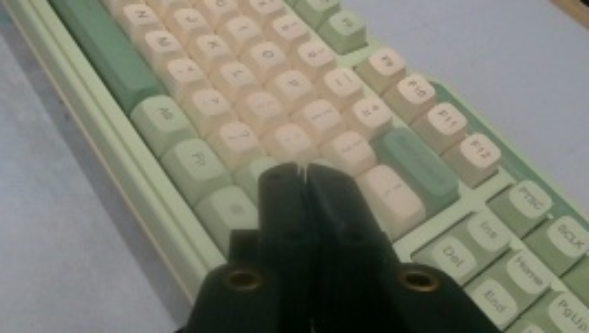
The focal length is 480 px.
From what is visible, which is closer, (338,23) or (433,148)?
(433,148)

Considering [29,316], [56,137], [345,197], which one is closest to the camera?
[345,197]

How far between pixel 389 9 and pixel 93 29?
8.09 inches

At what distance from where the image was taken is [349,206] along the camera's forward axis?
0.307 ft

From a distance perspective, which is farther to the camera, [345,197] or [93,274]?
[93,274]

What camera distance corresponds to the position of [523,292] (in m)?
0.166

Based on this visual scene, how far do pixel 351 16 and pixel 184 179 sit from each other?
0.399 ft

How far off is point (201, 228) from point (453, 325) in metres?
0.107

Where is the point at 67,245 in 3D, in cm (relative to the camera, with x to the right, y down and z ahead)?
(-8.0, 2.8, 16.1)

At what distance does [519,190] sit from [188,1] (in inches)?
6.43

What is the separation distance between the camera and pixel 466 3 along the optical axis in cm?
36.9

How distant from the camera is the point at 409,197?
0.589 feet

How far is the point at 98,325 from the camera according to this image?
5.83 inches

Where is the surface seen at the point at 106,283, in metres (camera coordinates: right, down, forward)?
(-0.064, 0.040, 0.158)

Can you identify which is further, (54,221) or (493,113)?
(493,113)

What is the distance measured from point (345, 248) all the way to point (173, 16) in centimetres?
16.4

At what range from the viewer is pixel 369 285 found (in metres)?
0.079

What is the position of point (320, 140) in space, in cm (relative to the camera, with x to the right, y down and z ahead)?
(1.0, -1.0, 19.1)

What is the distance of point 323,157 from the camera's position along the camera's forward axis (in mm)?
188

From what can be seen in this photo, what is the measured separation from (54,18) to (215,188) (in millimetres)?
108

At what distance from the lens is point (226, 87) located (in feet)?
0.637

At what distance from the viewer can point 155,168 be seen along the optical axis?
16.7 cm

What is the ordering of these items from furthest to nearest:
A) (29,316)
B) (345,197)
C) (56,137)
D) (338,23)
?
(338,23), (56,137), (29,316), (345,197)
